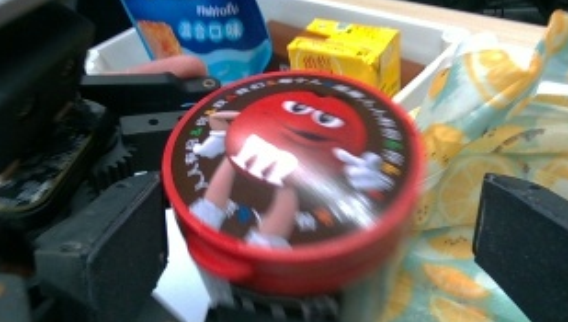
1. Is the spot at column 136, row 260 nearer to the point the photo was taken from than the spot at column 565, row 76?
Yes.
2. Give me the range from the camera to the spot at column 116, row 69. Tell me briefly.
From the viewpoint of this photo, the spot at column 116, row 69 is 402 millimetres away.
3. Relative to the camera, is the spot at column 329, row 131 farther off than the spot at column 397, row 91?
No.
